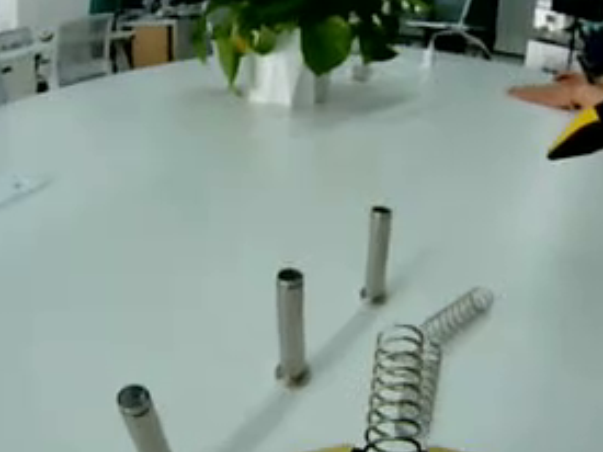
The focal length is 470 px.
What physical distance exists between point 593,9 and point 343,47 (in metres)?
4.694

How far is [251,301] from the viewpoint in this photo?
269 mm

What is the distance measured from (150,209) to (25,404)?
0.710 ft

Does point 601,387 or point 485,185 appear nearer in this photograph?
point 601,387

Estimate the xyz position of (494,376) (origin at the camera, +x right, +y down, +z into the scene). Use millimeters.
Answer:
(95, 75, 210)

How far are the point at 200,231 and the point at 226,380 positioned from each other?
6.09 inches

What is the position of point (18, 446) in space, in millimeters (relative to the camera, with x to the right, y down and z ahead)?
(-135, 96, 167)

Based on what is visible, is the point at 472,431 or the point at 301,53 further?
the point at 301,53

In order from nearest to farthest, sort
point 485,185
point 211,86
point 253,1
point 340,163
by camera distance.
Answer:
1. point 485,185
2. point 340,163
3. point 253,1
4. point 211,86

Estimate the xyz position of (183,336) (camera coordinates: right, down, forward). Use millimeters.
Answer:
(-65, 58, 241)

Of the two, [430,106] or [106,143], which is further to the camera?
[430,106]

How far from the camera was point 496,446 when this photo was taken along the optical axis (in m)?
0.171

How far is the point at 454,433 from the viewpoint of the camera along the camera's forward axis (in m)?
0.181

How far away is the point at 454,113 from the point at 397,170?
33.2 centimetres

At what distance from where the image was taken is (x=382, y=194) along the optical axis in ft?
1.357

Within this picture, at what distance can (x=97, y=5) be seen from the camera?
3.303 m

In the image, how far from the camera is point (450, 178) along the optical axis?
0.454 meters

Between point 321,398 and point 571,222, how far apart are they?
30.0 cm

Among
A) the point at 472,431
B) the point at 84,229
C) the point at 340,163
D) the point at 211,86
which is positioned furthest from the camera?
the point at 211,86

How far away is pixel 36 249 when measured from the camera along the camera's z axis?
32.2cm

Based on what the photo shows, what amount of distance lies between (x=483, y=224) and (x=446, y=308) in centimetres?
14.2

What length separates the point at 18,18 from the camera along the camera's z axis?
12.403 ft

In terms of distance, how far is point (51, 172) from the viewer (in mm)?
470
